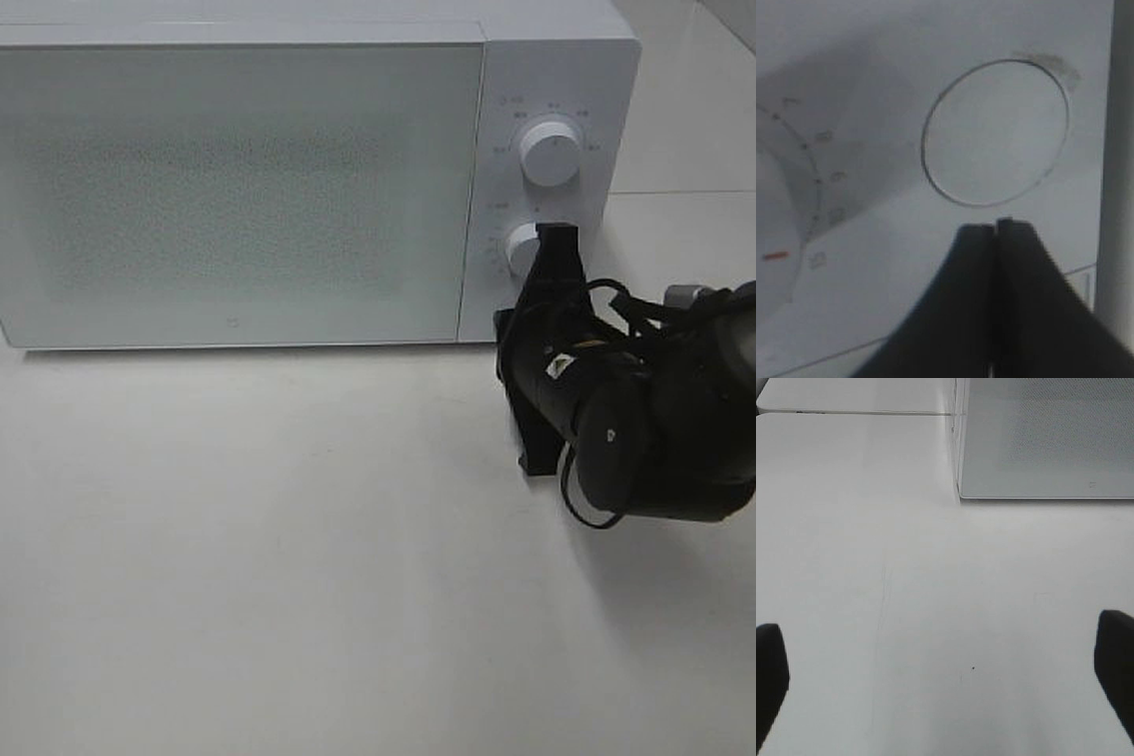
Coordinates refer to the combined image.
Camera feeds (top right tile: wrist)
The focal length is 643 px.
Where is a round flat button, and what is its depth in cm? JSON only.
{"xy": [995, 132], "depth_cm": 13.9}
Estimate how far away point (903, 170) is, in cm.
13.3
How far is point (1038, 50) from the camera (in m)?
0.14
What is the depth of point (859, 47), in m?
0.12
